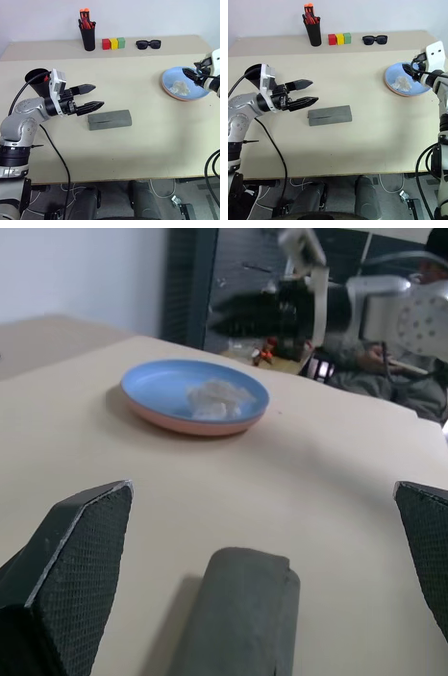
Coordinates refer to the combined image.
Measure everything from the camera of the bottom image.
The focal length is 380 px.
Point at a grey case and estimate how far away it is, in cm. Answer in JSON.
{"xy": [233, 627], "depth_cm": 20.4}
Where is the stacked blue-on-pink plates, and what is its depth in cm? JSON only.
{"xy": [153, 390], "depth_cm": 52.3}
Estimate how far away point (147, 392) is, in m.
0.516
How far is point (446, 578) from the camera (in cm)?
7.9
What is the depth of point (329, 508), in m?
0.371
